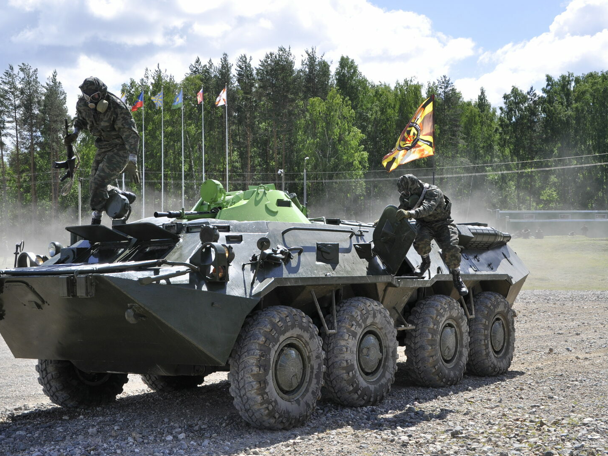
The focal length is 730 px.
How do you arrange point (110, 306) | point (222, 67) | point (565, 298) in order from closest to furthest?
point (110, 306), point (565, 298), point (222, 67)

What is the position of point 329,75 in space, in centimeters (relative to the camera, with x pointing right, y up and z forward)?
(173, 1046, 4987)

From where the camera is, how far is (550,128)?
2065 inches

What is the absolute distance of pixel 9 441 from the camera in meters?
5.72

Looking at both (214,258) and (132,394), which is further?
(132,394)

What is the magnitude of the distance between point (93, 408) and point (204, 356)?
211 centimetres

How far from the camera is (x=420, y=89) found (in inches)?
2037

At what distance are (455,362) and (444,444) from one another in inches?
128

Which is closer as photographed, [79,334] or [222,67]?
[79,334]

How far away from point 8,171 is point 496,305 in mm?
48544

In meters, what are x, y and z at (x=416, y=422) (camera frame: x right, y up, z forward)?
(0.99, -1.72, 6.46)

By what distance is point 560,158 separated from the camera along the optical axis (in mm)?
52203

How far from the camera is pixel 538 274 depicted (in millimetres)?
27846

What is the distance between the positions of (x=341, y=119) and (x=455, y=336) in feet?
121

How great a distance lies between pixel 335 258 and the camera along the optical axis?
6984 millimetres

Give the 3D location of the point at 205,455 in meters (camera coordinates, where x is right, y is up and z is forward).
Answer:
(-0.71, -1.64, 5.22)

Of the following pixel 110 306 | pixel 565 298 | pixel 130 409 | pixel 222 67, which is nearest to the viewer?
pixel 110 306

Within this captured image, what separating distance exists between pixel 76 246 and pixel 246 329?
7.02ft

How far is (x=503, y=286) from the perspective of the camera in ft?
34.9

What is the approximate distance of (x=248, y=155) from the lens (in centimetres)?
4563

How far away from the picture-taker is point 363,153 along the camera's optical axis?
46.2 metres

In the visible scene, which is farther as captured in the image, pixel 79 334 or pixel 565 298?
pixel 565 298

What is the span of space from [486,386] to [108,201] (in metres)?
4.91
